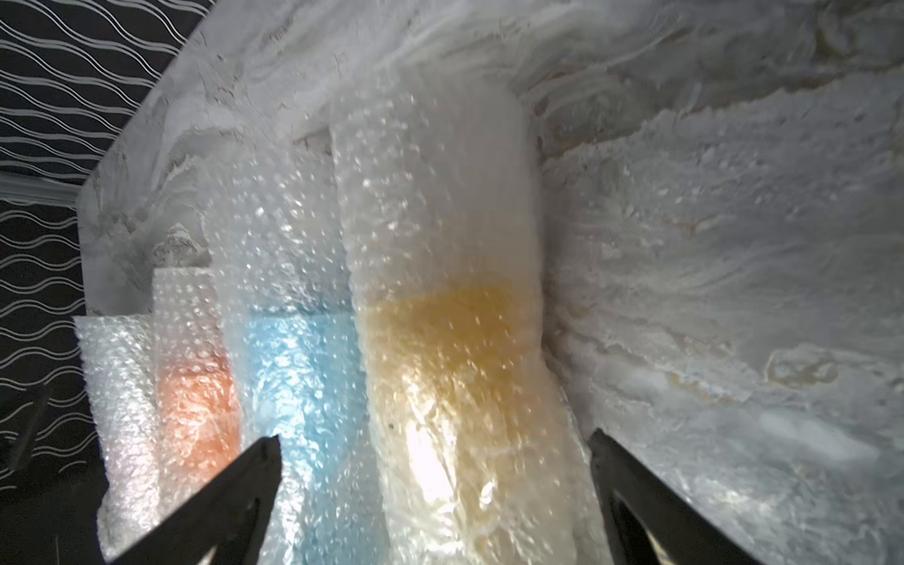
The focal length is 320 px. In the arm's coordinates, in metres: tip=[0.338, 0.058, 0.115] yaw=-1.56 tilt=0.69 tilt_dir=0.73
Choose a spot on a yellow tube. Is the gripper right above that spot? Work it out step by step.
Yellow tube: pixel (455, 391)
Where the gripper would land: (481, 420)
Error right in the picture ≈ -0.010 m
Error up in the picture ≈ 0.009 m
Picture right, in the arm's axes = (cos(yaw), sin(yaw)) = (cos(-1.56), sin(-1.56)) = (0.011, -1.000)
Picture up, in the arm's axes = (-sin(yaw), cos(yaw)) = (1.000, 0.011)
Move = error right * picture right + error up * picture up = -0.010 * (0.011, -1.000) + 0.009 * (1.000, 0.011) = (0.009, 0.010) m
New position = tip + move = (0.338, 0.058) + (0.009, 0.010) = (0.347, 0.068) m
Distance to move = sqrt(0.009^2 + 0.010^2) = 0.013 m
Lined up (within 0.02 m)? 0.013 < 0.02, so yes
